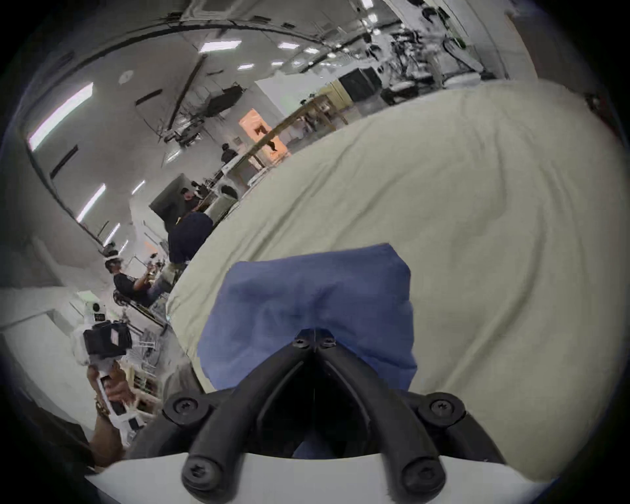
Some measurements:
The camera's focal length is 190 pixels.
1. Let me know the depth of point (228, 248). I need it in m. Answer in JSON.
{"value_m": 0.524}
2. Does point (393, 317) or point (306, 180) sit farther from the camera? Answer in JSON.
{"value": "point (306, 180)"}
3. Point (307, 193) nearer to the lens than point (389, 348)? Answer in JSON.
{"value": false}
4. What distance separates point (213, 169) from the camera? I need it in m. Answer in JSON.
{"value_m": 6.382}
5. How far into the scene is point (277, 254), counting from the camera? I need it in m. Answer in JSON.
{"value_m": 0.301}
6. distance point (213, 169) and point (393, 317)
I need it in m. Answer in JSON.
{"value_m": 8.271}
